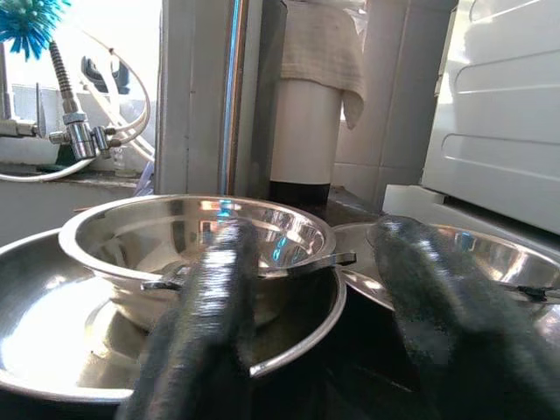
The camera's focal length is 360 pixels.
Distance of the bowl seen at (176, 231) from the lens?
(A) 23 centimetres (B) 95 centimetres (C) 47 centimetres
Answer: A
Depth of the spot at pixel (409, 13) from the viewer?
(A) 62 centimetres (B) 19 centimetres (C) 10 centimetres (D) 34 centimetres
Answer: A
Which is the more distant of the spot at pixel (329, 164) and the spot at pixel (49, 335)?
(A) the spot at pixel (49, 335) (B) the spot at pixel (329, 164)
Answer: B
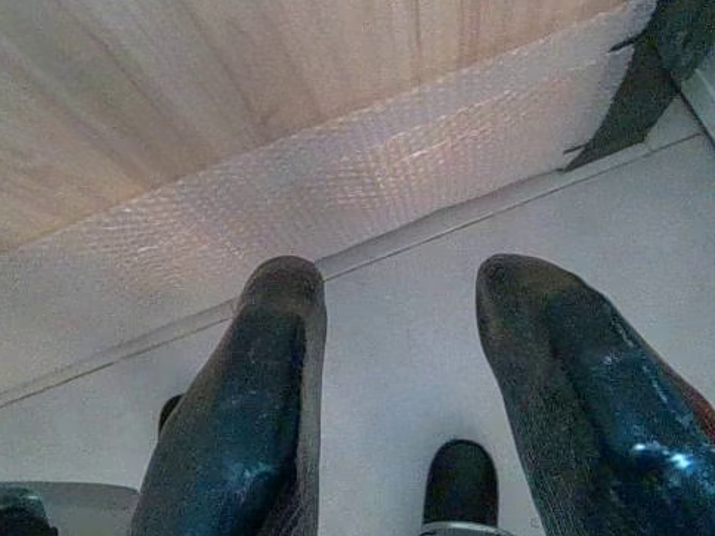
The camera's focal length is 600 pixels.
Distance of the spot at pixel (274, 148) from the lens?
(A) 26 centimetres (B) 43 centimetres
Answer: B
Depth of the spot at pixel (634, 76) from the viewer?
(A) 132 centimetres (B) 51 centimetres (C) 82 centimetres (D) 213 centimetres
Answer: B
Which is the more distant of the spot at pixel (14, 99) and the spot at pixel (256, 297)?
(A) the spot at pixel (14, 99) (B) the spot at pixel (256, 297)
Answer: A
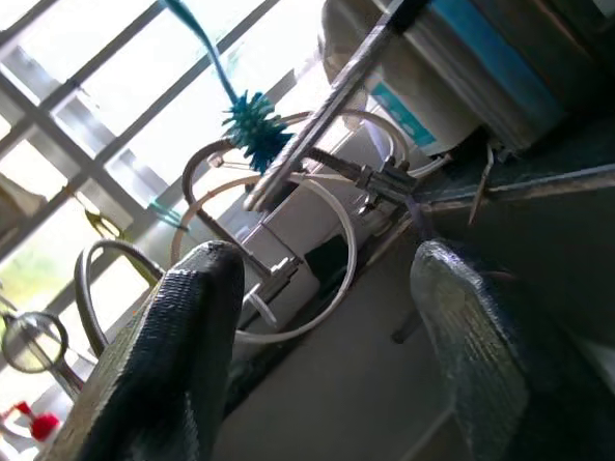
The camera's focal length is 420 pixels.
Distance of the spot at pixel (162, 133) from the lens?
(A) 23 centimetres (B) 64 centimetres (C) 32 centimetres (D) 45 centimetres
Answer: B
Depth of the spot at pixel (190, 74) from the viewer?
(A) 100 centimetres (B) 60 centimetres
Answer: B
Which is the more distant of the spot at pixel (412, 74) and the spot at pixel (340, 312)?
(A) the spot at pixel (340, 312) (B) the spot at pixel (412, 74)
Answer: A
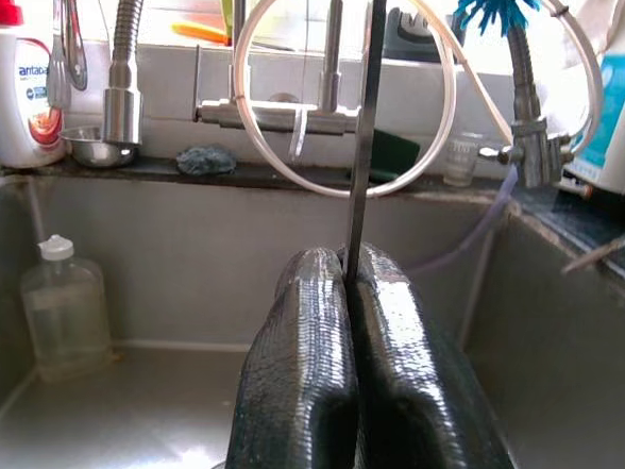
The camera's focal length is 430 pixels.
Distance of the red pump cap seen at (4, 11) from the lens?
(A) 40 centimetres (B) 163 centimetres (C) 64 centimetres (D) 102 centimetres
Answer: A
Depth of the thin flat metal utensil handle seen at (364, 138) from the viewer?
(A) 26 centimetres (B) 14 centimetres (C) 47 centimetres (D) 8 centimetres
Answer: D
